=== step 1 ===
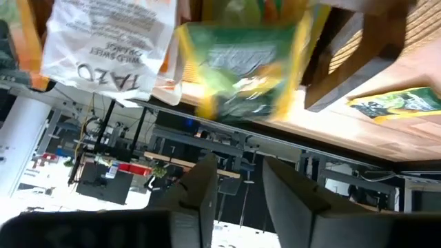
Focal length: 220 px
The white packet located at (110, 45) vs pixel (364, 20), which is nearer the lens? pixel (364, 20)
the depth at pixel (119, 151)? ~296 cm
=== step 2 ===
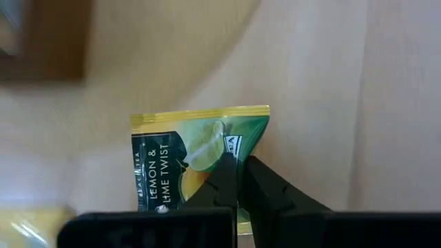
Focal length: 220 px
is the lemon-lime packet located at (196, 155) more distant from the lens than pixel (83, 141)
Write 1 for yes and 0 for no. 0
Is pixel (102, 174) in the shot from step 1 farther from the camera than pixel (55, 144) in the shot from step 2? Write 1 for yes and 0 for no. 1
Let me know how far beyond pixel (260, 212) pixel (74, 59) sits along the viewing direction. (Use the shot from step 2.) ~10 cm
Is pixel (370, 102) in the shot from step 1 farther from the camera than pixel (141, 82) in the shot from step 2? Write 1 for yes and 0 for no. 1
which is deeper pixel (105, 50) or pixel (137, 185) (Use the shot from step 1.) pixel (137, 185)
